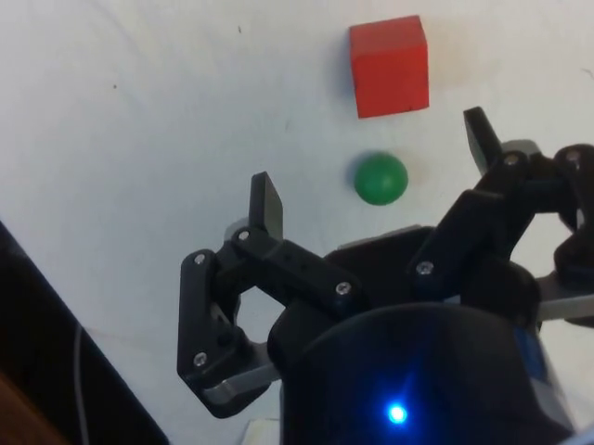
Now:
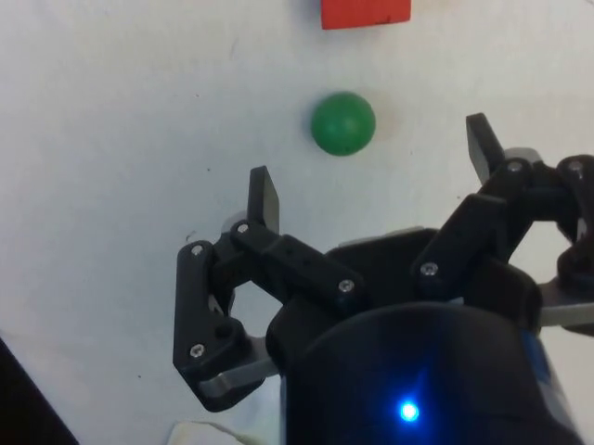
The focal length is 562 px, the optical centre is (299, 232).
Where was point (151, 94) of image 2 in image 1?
[223, 163]
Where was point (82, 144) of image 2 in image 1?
[168, 203]
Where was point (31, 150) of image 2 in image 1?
[128, 210]
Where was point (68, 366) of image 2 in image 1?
[159, 376]
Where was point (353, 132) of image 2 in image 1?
[389, 187]
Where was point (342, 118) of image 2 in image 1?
[379, 177]
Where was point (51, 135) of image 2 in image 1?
[144, 198]
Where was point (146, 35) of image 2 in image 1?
[217, 121]
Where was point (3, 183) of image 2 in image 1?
[106, 235]
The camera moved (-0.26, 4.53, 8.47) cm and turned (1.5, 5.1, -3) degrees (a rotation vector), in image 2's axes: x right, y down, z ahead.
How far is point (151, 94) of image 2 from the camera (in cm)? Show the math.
In image 1: (223, 163)
Lens distortion: small
With the camera's turn undone = (223, 163) rotated by (-1.5, -5.1, 3) degrees = (175, 172)
Disparity in y = 172 − 94 = 78 px
Pixels from centre = 172 − 232 = -60 px
Depth = (focal length × move down − pixels from centre × move ahead) ÷ disparity = (562 × 4.53 − (-60) × 8.47) ÷ 78 = (2545.86 − (-508.2)) ÷ 78 = 3054.06 ÷ 78 = 39.2 cm
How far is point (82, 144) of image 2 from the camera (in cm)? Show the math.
In image 1: (168, 203)
Lens distortion: small
With the camera's turn undone = (168, 203) rotated by (-1.5, -5.1, 3) degrees = (116, 209)
Disparity in y = 209 − 144 = 65 px
Pixels from centre = 209 − 232 = -23 px
Depth = (focal length × move down − pixels from centre × move ahead) ÷ disparity = (562 × 4.53 − (-23) × 8.47) ÷ 65 = (2545.86 − (-194.81)) ÷ 65 = 2740.67 ÷ 65 = 42.2 cm
